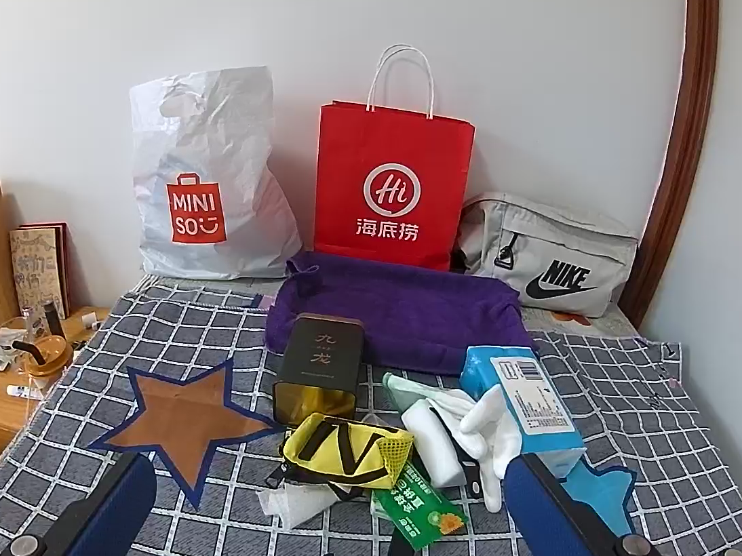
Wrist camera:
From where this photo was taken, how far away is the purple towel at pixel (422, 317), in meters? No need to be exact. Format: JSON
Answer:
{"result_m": 0.60}
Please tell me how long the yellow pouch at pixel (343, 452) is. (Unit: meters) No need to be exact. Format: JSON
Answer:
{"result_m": 0.10}
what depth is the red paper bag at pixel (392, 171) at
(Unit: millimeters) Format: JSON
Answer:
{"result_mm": 579}
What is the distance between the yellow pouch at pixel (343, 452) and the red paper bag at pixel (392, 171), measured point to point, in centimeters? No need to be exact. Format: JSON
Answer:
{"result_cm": 42}
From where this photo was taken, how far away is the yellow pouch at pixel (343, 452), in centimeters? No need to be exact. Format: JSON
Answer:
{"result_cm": 35}
